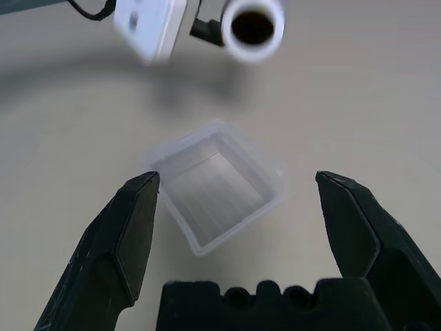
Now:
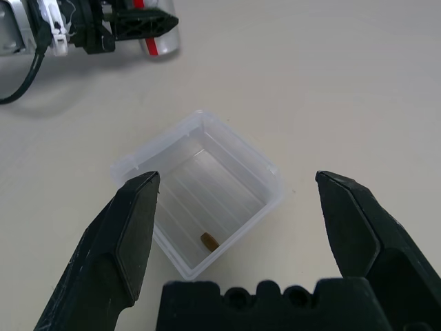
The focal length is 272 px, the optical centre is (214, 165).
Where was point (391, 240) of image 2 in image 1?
on the gripper
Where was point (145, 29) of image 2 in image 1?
moved
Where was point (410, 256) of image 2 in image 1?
on the gripper
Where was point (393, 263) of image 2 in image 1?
on the gripper
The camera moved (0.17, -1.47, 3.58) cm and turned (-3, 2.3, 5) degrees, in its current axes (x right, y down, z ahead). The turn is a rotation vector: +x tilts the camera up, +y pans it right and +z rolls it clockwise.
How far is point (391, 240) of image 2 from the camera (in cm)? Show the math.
Match in image 1: it moves with the camera, so can't triangulate
Estimated depth ≈ 7.7 cm
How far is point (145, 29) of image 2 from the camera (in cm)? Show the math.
Match in image 1: it moved, so can't triangulate
Estimated depth ≈ 29.4 cm
